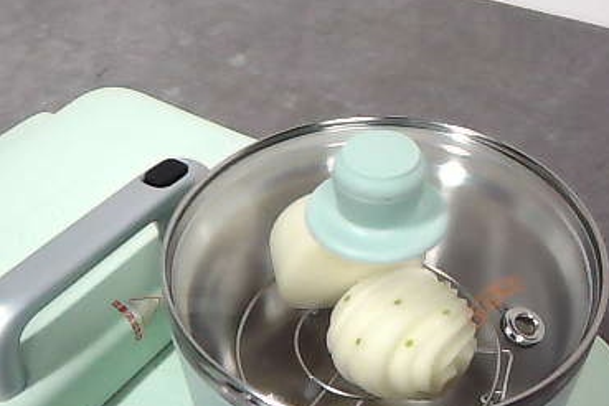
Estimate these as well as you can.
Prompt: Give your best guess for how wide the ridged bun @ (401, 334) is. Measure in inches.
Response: 2.1 inches

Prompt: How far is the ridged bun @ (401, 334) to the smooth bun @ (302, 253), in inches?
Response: 2.3 inches

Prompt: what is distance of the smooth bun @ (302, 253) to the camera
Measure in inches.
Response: 12.1 inches

